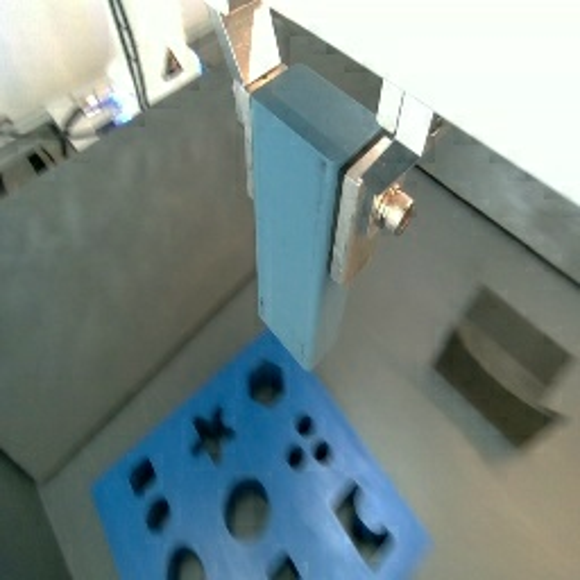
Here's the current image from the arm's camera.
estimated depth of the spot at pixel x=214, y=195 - 18.7 in
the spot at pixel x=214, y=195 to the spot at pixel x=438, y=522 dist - 15.4 in
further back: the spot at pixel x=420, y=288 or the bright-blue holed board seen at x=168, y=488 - the spot at pixel x=420, y=288
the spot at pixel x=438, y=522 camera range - 14.5 in
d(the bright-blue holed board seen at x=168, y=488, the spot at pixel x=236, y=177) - 12.1 in
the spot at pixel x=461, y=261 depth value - 20.8 in
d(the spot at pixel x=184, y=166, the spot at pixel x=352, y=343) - 10.8 in
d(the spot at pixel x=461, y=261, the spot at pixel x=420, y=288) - 3.1 in
